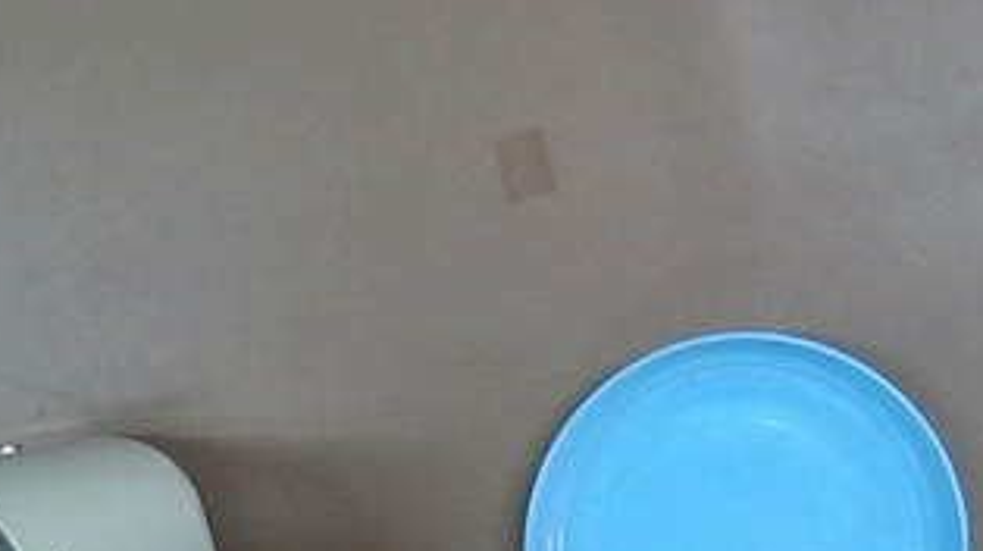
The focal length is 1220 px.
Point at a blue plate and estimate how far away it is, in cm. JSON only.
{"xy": [743, 527], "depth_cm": 55.8}
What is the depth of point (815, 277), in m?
0.55
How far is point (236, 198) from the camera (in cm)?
55.7
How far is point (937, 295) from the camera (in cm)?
55.2
